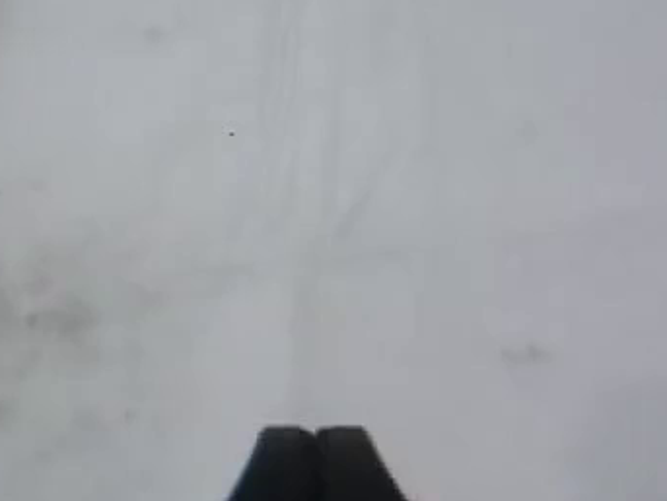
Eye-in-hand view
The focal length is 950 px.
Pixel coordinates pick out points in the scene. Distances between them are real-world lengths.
Estimate the distance that separates point 158,422 and point 566,278.
Roughly 12.1 cm in a straight line.

i need the depth for point 566,278
26.3 cm, roughly.

Which is nearest the camera out of point 393,282 and point 144,65?
Point 393,282 is the nearer one.

distance point 393,282 and point 94,447
Straight line: 9.7 cm.

Quick one: depth of point 158,422?
Roughly 26.8 cm.

